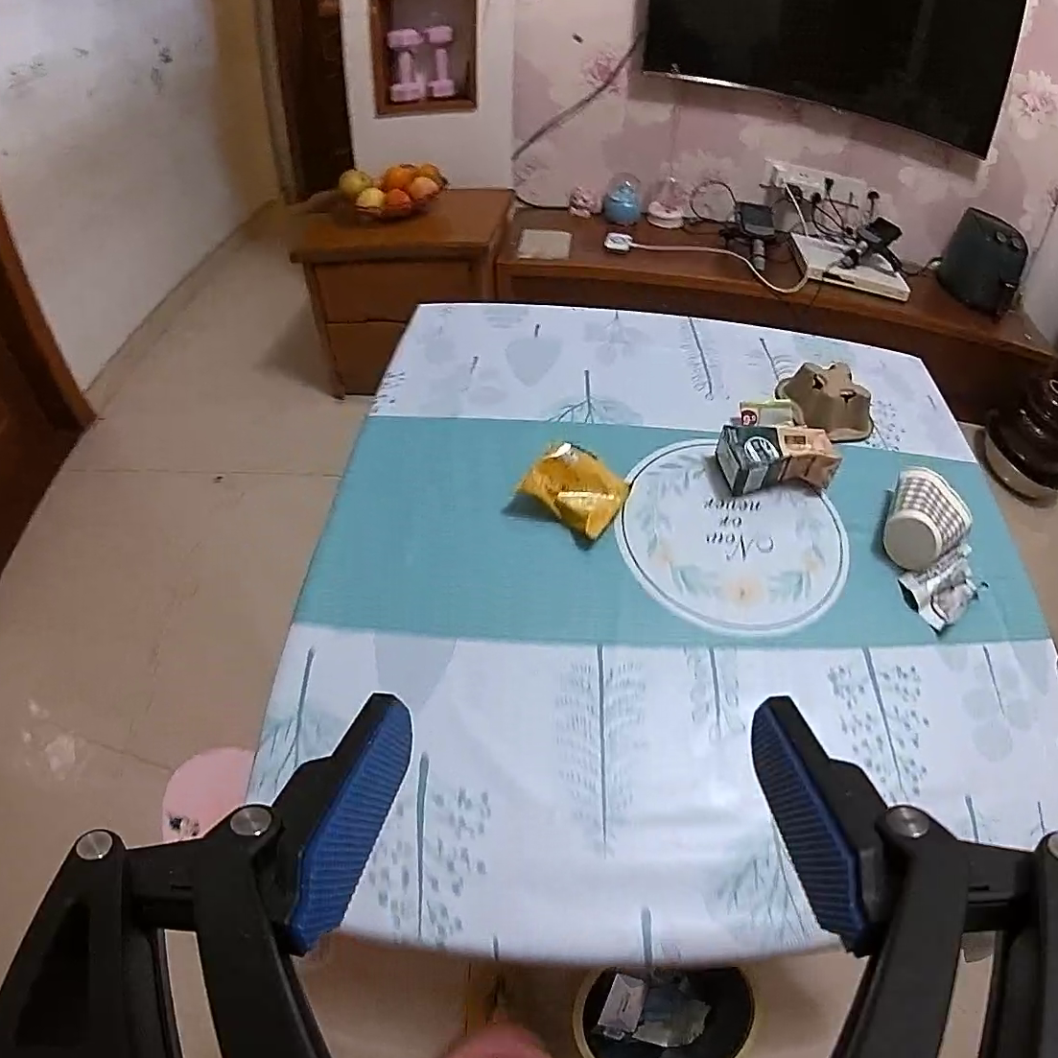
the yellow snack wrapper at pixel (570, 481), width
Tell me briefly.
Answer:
Something like 81 millimetres.
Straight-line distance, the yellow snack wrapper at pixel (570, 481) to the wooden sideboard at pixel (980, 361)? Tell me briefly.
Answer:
Just about 1726 millimetres.
